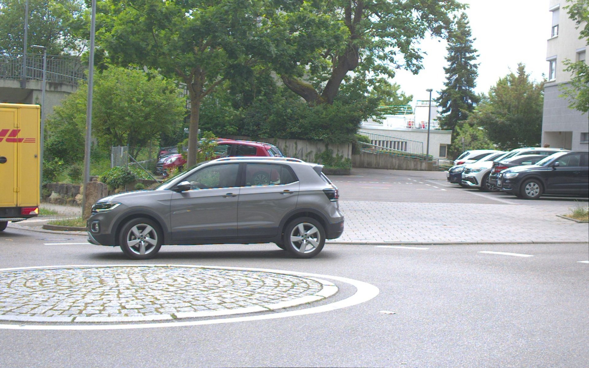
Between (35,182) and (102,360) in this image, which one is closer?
(102,360)

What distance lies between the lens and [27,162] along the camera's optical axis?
21.2 meters

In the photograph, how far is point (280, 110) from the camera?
174 feet

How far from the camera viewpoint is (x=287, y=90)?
5385cm

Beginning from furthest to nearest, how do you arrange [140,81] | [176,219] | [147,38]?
[140,81], [147,38], [176,219]

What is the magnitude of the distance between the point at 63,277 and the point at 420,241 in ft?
27.8

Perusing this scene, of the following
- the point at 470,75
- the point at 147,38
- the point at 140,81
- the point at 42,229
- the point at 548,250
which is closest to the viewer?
the point at 548,250

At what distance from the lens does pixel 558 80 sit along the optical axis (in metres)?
61.2

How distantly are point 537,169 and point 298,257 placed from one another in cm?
1805

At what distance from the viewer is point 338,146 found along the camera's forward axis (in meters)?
50.4

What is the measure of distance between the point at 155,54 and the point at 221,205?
38.0 feet

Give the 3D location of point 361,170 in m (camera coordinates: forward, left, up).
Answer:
(49.62, -3.26, 0.46)

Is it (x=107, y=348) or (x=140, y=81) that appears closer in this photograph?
(x=107, y=348)

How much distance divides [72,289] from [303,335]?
361 centimetres

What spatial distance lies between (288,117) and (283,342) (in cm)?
4180

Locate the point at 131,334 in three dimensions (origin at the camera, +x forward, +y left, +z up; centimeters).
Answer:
(914, 140, -133)

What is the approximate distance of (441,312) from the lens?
10617mm

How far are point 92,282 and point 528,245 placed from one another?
9369mm

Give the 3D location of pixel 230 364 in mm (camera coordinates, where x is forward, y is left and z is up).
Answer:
(7796, 462, -1359)

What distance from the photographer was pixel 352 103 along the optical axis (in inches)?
2038

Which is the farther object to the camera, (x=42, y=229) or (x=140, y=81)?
(x=140, y=81)

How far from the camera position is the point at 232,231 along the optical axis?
16.3 m

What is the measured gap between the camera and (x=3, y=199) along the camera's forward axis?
20907 mm
